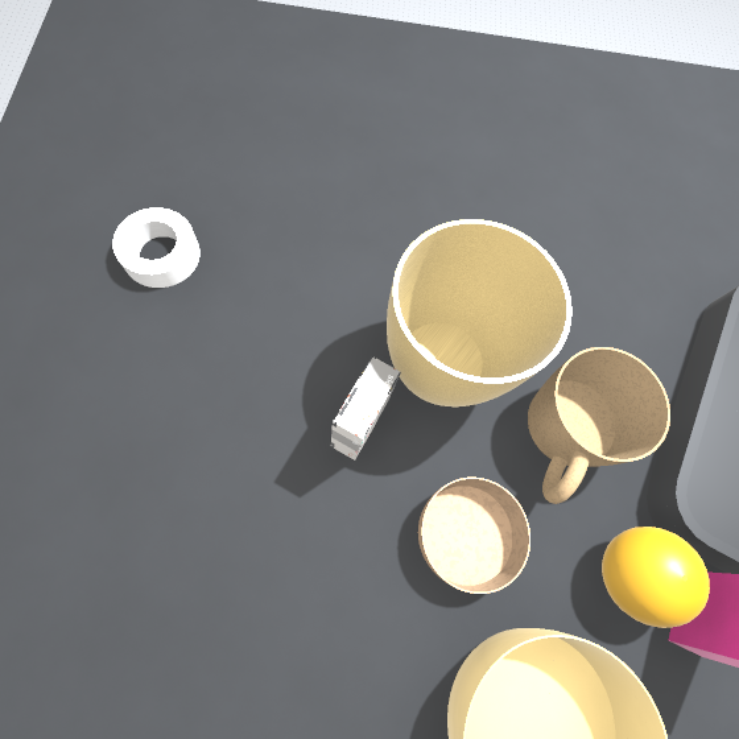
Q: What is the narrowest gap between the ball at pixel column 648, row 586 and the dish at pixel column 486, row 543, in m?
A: 0.048 metres
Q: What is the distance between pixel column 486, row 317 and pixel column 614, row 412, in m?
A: 0.114 metres
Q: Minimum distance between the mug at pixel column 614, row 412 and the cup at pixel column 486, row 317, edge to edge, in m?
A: 0.018 metres
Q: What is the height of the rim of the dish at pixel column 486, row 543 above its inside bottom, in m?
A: 0.023 metres
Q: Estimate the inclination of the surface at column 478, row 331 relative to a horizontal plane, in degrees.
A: 69°
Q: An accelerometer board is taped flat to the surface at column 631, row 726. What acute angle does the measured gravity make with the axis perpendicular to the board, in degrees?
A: 85°
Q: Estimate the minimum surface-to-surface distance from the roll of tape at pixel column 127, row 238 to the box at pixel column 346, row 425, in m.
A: 0.157 metres
